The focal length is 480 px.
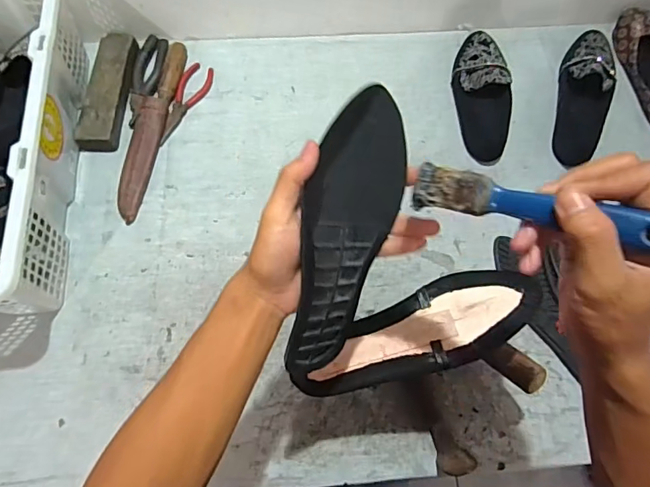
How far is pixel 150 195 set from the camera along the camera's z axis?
0.703m

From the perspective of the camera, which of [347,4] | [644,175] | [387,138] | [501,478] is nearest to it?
[644,175]

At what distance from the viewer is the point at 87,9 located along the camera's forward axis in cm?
73.5

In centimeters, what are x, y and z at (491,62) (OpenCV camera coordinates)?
(26.6, -28.9, 74.9)

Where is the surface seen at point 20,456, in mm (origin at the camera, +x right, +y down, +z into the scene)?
(-346, 242, 576)

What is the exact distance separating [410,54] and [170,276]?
521mm

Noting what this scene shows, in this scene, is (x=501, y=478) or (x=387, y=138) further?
(x=501, y=478)

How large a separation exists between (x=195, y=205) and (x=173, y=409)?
0.407 m

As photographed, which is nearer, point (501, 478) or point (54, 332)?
point (54, 332)

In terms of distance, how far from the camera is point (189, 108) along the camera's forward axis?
2.485 feet

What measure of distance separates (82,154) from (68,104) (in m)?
0.072

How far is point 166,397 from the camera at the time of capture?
0.345 m

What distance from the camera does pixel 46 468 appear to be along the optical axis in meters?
0.578

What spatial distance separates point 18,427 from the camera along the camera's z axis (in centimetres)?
59.4

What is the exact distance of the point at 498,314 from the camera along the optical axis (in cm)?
45.0

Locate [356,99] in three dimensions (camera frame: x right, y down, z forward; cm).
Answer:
(2.2, -9.9, 32.7)

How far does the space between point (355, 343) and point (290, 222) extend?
203 mm

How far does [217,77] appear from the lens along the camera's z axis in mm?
780

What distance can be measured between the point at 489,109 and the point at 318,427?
0.531m

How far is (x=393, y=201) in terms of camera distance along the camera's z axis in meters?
0.359

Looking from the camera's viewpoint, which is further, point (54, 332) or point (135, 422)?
point (54, 332)

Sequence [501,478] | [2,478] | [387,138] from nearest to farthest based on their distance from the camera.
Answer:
1. [387,138]
2. [2,478]
3. [501,478]
